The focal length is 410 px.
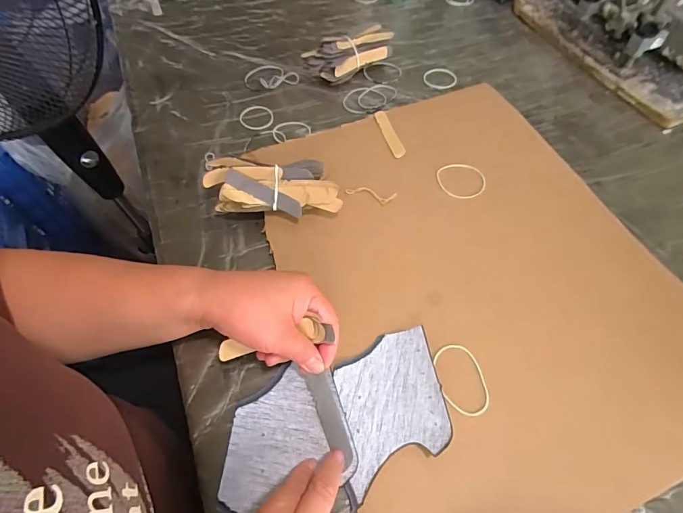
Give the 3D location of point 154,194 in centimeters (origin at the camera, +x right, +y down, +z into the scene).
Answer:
(-21.9, -7.3, 48.5)

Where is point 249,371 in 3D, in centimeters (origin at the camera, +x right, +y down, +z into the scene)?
(-8.3, 10.4, 37.3)

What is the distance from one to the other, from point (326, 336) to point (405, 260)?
0.135 m

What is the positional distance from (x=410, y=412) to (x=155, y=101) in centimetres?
52.3

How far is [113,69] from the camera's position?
1229 mm

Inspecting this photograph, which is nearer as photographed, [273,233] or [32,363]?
[32,363]

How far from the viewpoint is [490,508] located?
0.310m

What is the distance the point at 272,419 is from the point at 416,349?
0.453ft

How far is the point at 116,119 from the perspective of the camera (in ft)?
2.505

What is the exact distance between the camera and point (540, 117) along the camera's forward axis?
1.848 ft

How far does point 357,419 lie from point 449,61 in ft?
1.788

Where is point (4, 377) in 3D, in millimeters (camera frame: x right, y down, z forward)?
(-180, 65, 221)

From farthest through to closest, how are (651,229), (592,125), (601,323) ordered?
(592,125) > (651,229) > (601,323)

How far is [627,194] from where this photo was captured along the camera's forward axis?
19.05 inches

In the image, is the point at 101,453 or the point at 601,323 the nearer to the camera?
the point at 101,453

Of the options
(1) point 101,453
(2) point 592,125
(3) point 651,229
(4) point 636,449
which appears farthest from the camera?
(2) point 592,125

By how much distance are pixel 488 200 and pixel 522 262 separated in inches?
3.37

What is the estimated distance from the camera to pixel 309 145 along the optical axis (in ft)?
1.714

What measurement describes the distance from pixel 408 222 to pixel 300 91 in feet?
0.925

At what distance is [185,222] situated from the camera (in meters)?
0.465

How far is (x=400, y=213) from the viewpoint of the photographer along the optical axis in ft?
1.521

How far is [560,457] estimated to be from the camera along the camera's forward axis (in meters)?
0.328

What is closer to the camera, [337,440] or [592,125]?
[337,440]
